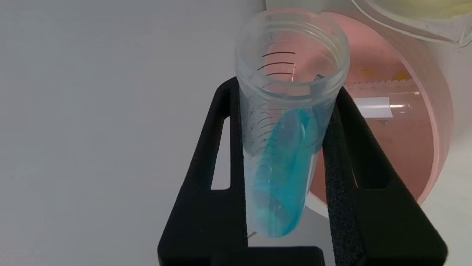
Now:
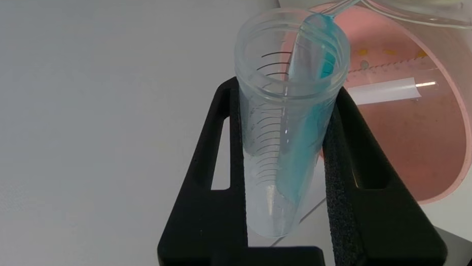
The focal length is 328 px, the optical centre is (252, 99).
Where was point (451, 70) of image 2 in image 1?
[428, 90]
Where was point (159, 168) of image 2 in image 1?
[120, 155]
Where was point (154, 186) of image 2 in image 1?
[111, 173]
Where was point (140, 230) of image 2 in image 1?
[89, 218]
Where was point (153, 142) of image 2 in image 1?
[118, 127]
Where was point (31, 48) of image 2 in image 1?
[3, 5]
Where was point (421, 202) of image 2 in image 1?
hidden
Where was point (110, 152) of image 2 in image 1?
[70, 130]
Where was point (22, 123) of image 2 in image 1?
out of view
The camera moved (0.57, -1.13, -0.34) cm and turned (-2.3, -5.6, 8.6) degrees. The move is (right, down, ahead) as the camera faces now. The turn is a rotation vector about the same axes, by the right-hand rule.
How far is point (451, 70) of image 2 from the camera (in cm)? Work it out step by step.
Match in image 1: (428, 90)
Lens distortion: small
With the camera's turn undone = (428, 90) rotated by (2.3, 5.6, -8.6) degrees = (468, 45)
Disparity in y = 45 - 70 = -25 px
Pixels from centre = 45 - 99 = -54 px
Depth = (focal length * move down - pixels from centre * move ahead) / disparity = (328 * (-1.13) - (-54) * (-0.34)) / (-25) = (-370.64 - 18.36) / (-25) = -389 / (-25) = 15.6 cm
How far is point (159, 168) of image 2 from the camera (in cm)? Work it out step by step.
Match in image 1: (120, 155)
Lens distortion: small
With the camera's turn undone = (120, 155) rotated by (2.3, 5.6, -8.6) degrees = (165, 156)
Disparity in y = 156 - 168 = -12 px
Pixels from centre = 156 - 99 = 57 px
Depth = (focal length * move down - pixels from centre * move ahead) / disparity = (328 * (-1.13) - 57 * (-0.34)) / (-12) = (-370.64 - (-19.38)) / (-12) = -351.26 / (-12) = 29.3 cm
